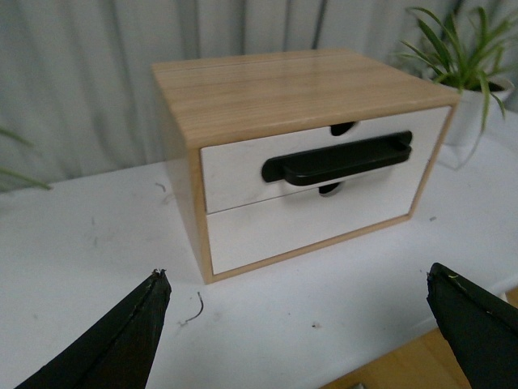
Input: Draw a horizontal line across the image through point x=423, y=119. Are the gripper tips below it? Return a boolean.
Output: true
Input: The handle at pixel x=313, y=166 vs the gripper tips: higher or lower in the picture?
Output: higher
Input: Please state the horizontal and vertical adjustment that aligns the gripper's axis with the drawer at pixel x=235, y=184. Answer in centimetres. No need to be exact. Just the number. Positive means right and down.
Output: [-3, 8]
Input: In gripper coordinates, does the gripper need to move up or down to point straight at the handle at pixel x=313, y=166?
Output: down
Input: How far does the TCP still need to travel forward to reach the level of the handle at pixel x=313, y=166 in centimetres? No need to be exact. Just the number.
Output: 23
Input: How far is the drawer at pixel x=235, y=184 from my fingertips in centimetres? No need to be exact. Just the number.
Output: 23
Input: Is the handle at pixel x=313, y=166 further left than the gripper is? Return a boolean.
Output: false
